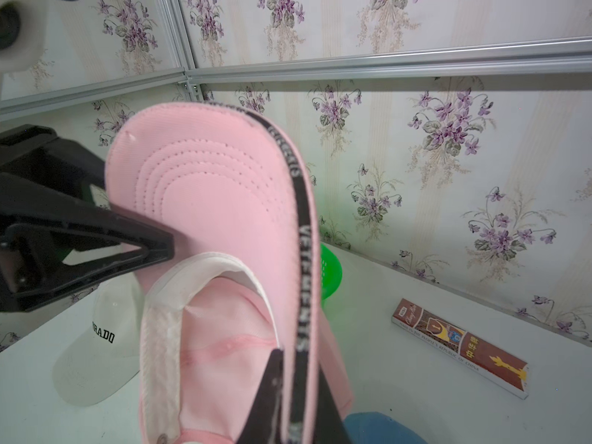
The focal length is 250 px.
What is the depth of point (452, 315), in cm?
45.8
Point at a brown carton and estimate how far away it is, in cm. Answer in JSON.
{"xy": [460, 346], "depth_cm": 39.9}
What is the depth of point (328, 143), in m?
0.569
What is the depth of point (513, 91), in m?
0.350
